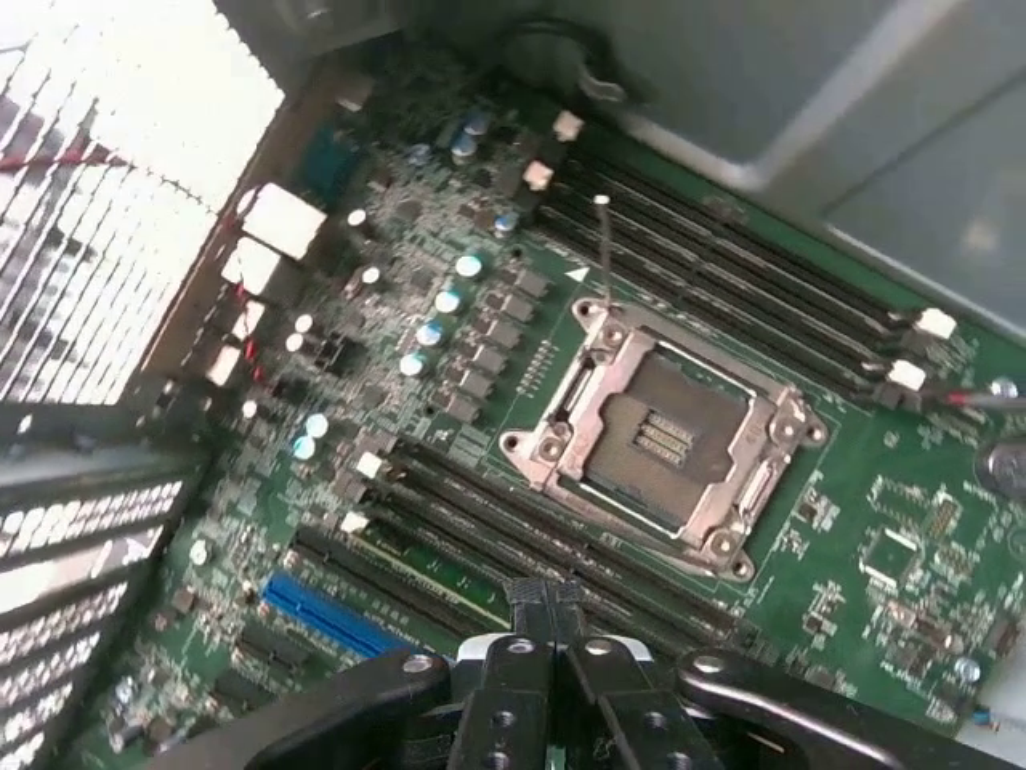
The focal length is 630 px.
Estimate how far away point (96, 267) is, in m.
0.16
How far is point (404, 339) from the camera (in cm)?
23.6
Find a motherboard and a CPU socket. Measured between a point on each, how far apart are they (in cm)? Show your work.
Motherboard: pixel (702, 433), depth ≈ 22.7 cm
CPU socket: pixel (664, 440), depth ≈ 22.9 cm
Gap in the image plane ≈ 1.4 cm
Depth gap = 22.9 - 22.7 = 0.2 cm
Distance = √(gap in the image plane² + depth gap²) = √(1.4² + 0.2²) = 1.4 cm
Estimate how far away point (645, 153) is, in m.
0.23
